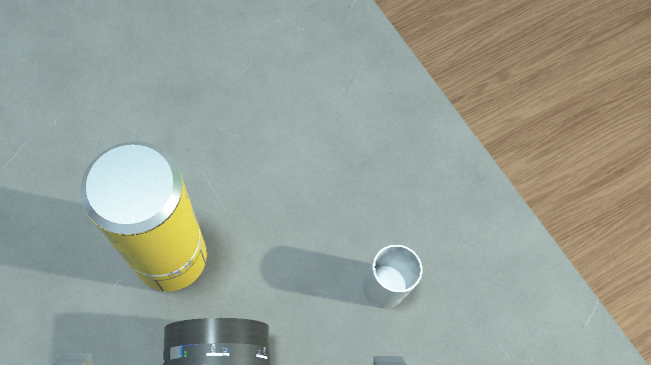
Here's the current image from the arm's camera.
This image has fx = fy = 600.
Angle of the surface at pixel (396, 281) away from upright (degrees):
90 degrees
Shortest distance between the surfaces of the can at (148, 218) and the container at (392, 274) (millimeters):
113mm
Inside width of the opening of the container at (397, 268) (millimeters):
29mm
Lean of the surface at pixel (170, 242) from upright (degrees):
0 degrees
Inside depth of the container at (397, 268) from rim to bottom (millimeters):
46mm
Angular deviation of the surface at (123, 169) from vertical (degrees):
90 degrees
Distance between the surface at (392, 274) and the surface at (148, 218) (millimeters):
197mm
